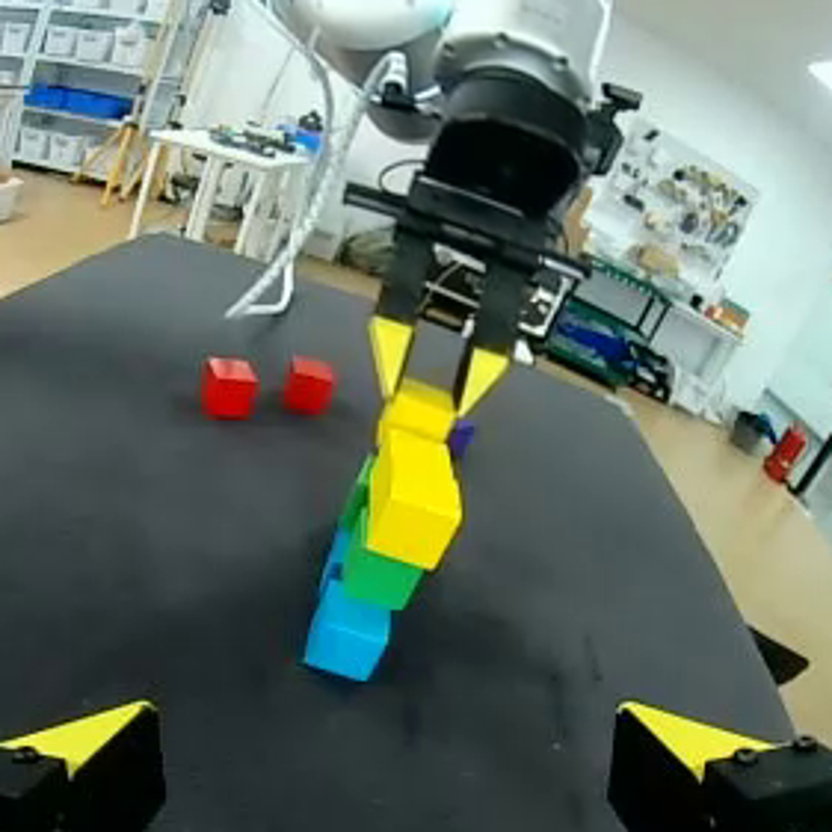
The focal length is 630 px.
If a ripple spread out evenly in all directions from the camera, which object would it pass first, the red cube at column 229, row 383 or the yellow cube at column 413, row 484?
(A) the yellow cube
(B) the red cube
A
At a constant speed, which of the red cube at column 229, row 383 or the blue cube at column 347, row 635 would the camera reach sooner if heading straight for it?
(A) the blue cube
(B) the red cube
A
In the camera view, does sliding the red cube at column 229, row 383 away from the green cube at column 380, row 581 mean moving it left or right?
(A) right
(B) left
B
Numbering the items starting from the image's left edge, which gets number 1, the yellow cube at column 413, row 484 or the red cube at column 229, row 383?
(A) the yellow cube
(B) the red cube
B
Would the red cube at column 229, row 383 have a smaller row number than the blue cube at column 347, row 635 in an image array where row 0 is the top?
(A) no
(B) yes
B
